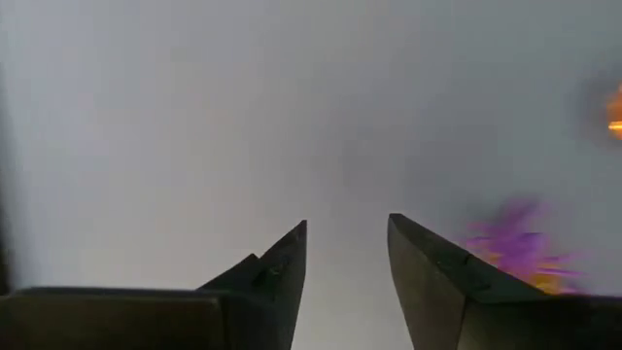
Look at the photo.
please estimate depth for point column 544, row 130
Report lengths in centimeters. Approx. 10 centimeters.
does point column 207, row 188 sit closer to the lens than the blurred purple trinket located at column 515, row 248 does No.
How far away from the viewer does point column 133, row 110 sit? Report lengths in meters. Approx. 0.15 meters.
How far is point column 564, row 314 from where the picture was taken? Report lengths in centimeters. Approx. 4 centimeters.
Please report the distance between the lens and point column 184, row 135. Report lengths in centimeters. Approx. 15 centimeters.
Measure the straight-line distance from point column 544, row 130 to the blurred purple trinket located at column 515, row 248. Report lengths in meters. Approx. 0.04 meters.
